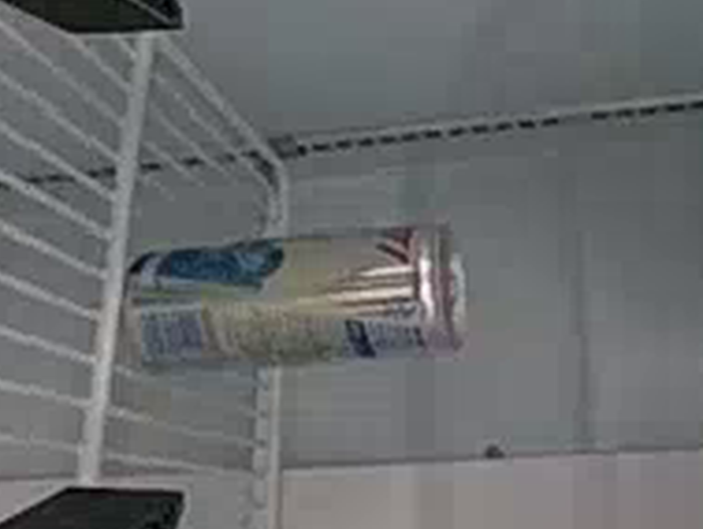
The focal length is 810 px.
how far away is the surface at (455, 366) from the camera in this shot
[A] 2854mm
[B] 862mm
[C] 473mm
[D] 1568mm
C
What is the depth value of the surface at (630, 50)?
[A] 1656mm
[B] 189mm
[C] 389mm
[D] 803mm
C
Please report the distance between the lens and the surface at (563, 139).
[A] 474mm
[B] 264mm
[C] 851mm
A
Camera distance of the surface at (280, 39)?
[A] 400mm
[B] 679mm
A
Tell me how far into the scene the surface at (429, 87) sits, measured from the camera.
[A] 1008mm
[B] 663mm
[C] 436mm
C
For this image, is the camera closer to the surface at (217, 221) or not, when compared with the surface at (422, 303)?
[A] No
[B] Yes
A
